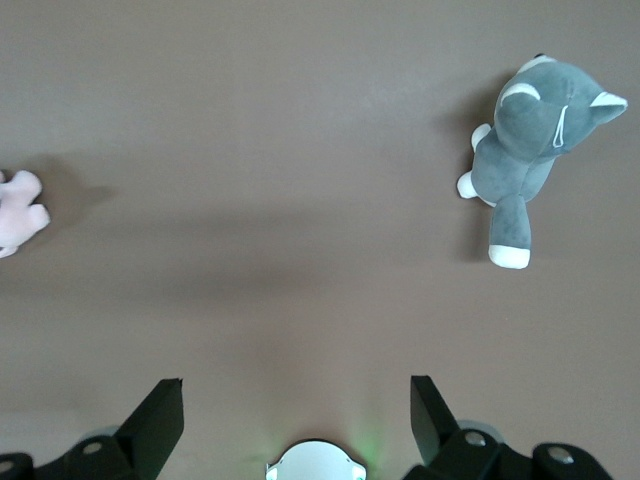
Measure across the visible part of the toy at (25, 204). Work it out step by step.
Actual size ≈ 11.0 cm
Opposite edges: (25, 171), (25, 241)
Size in pixels = 241 - 171 = 70 px
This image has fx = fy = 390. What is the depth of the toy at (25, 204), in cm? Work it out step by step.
Distance = focal length × actual size / size in pixels = 390 × 11.0 / 70 = 61.3 cm
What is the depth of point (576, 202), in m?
0.605
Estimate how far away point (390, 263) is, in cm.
63.9
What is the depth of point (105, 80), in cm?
58.4
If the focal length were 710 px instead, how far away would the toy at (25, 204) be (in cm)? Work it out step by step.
Distance = focal length × actual size / size in pixels = 710 × 11.0 / 70 = 111.6 cm
